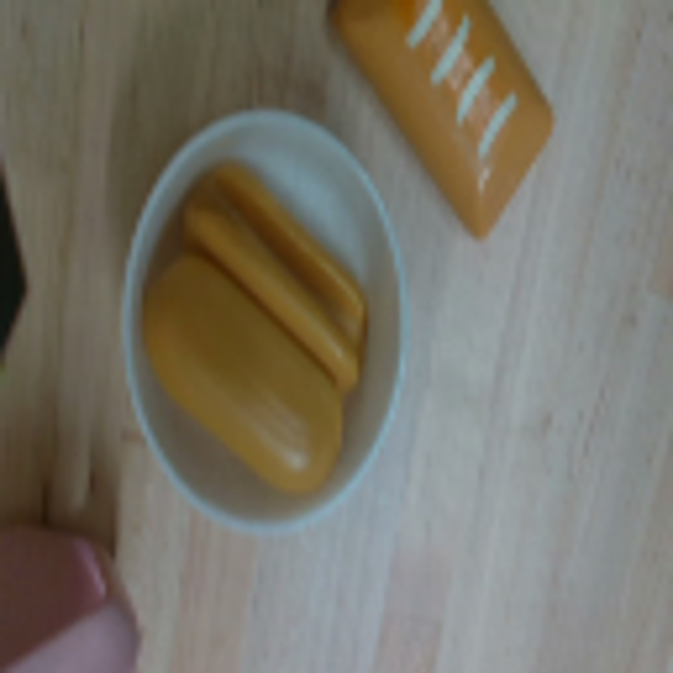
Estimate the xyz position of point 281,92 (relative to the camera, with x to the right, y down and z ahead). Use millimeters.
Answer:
(-24, -78, 278)

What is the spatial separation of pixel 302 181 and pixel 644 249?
0.525ft

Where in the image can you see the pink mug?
(55, 602)

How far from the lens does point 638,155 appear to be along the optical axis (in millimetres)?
295

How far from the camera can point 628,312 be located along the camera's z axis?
30.8 cm

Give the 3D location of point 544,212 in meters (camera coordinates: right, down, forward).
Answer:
(0.094, -0.042, 0.297)

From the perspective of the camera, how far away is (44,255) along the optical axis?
0.910 ft

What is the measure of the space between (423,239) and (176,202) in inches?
4.31

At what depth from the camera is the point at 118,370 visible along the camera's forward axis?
11.37 inches

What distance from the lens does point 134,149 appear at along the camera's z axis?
27.5cm

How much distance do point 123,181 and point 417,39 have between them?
0.129m

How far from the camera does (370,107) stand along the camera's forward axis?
11.17 inches

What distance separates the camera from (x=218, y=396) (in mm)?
256

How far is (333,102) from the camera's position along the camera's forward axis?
0.281 metres

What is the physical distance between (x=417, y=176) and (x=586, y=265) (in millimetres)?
85
